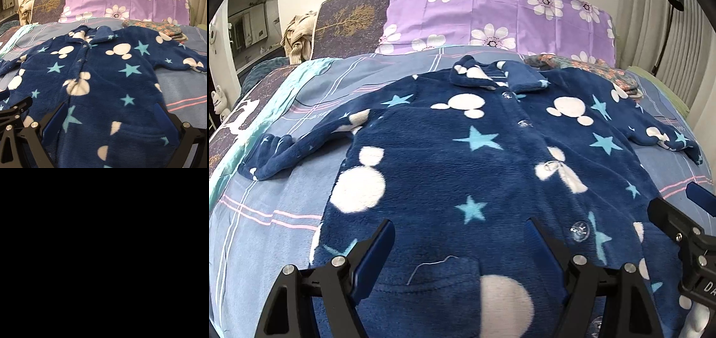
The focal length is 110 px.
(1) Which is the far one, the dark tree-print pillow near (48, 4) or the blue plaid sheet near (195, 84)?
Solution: The dark tree-print pillow
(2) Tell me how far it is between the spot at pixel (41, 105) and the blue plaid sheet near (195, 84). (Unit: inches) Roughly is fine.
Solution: 16 inches
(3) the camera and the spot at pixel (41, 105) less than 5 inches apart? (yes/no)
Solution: No
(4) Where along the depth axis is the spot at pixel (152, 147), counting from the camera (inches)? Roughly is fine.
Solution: 5 inches
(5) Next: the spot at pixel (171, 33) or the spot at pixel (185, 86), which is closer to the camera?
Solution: The spot at pixel (185, 86)
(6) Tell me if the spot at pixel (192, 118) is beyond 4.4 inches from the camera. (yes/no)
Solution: Yes
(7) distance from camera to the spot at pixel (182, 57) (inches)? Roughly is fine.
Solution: 11 inches
